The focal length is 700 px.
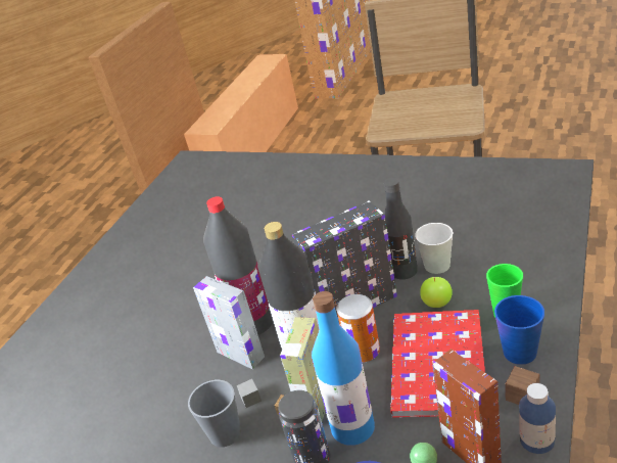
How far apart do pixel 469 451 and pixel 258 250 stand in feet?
2.480

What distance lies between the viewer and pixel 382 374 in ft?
4.248

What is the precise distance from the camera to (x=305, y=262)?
48.33 inches

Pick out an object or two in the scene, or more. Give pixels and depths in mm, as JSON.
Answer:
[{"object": "can", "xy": [360, 324], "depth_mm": 1265}, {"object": "bottle", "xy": [399, 232], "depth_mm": 1423}, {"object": "cup", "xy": [504, 278], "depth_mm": 1342}]

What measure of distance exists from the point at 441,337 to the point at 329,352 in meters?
0.331

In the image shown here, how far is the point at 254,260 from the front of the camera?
1.371 metres

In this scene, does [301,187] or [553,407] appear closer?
[553,407]

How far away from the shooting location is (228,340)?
1.360 metres

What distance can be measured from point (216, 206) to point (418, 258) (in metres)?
0.498

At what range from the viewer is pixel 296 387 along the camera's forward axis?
117.8cm

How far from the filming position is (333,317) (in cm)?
104.8

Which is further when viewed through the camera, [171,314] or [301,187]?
[301,187]

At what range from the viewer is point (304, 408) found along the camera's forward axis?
1080 mm

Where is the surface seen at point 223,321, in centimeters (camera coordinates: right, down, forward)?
(-16.2, 17.1, 132.5)

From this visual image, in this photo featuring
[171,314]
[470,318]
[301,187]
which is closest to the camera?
[470,318]

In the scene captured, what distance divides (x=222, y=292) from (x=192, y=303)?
29.5cm

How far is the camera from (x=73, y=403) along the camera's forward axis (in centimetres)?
138.4

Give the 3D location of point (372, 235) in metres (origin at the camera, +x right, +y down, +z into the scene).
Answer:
(0.123, 0.008, 1.346)
